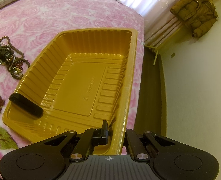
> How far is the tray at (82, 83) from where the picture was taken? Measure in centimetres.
22.9 centimetres.
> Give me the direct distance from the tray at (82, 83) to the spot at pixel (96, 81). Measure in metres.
0.031 metres.
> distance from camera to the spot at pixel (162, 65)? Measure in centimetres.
174.3 centimetres.
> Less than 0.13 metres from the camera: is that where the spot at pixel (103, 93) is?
No.
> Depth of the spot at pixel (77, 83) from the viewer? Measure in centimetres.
22.9 centimetres.
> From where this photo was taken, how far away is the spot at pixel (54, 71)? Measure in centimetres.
24.5 centimetres.
